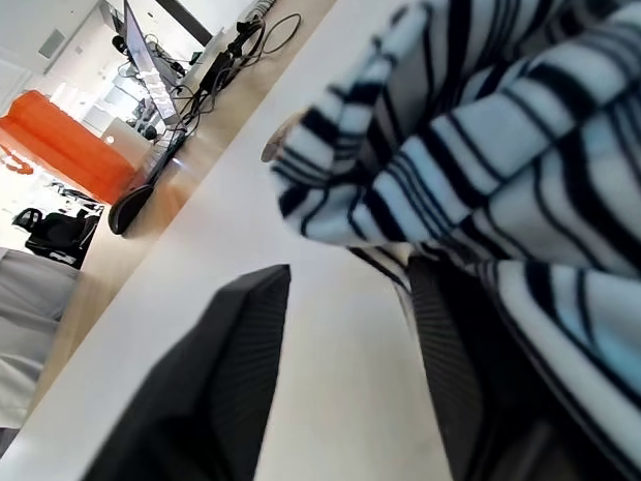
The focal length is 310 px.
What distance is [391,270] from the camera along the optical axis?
0.10 meters

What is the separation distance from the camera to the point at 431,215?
0.06m

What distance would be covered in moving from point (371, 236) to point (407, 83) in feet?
0.10

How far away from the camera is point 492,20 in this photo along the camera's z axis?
0.06m

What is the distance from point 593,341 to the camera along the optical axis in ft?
0.16

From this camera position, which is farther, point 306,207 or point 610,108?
point 306,207

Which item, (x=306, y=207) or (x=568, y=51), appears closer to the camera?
(x=568, y=51)

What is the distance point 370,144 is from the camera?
69 millimetres

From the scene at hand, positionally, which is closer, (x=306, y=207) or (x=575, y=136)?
(x=575, y=136)

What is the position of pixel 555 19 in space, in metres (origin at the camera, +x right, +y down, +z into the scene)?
(0.046, -0.043, 0.062)

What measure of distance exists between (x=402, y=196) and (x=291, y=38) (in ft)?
1.83

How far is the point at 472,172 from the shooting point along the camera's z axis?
58 millimetres

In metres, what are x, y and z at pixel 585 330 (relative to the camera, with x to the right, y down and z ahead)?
(0.043, 0.015, 0.049)

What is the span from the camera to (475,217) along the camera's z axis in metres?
0.06

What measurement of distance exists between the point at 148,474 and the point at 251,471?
3.2 centimetres

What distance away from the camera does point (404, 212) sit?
0.212 feet

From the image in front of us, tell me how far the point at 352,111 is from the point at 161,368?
0.205 feet

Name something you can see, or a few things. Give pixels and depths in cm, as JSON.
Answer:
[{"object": "cloth", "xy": [502, 151], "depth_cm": 5.5}]
